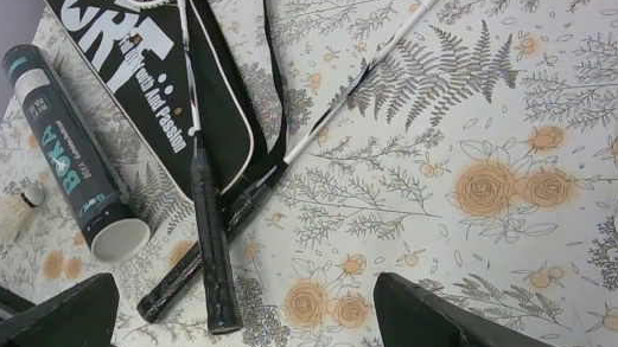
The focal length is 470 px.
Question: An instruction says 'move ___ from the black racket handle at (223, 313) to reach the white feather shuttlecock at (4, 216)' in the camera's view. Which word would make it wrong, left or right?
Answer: right

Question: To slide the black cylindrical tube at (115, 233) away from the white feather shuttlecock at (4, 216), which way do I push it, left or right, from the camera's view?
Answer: right

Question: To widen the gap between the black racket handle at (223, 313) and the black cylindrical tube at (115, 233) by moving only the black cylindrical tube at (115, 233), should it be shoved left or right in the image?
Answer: left

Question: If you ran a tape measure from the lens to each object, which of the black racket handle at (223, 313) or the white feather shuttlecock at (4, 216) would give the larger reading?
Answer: the white feather shuttlecock

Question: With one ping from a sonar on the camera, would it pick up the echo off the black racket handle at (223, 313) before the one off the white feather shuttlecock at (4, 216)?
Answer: yes

